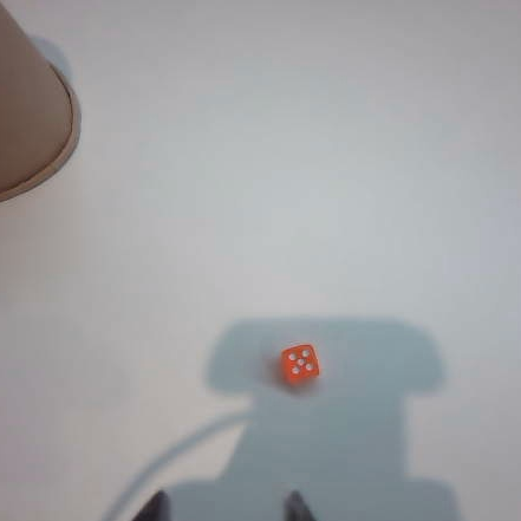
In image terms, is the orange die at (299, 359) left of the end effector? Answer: nope
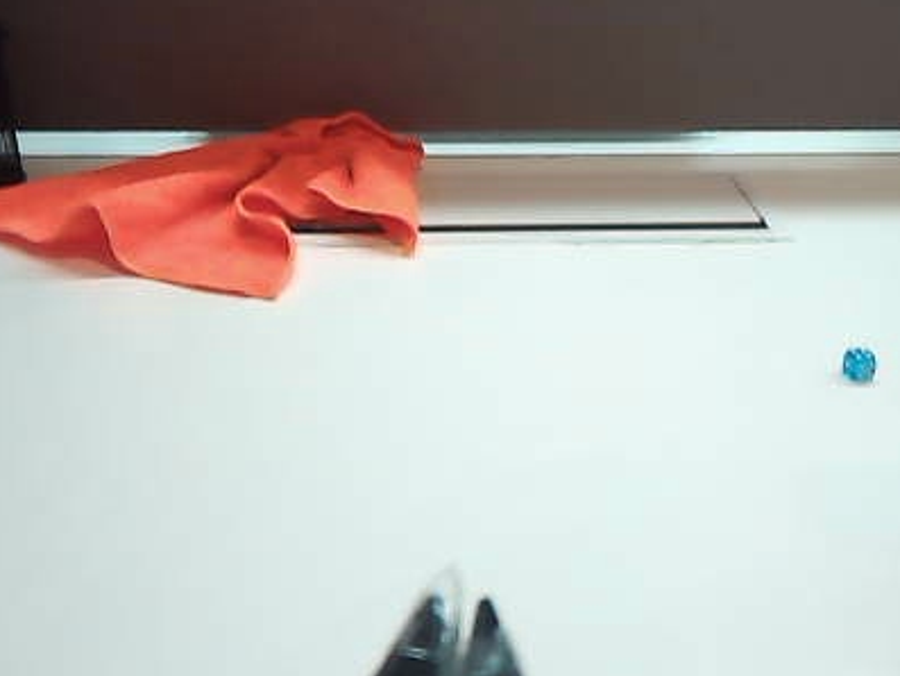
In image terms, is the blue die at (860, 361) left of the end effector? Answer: nope
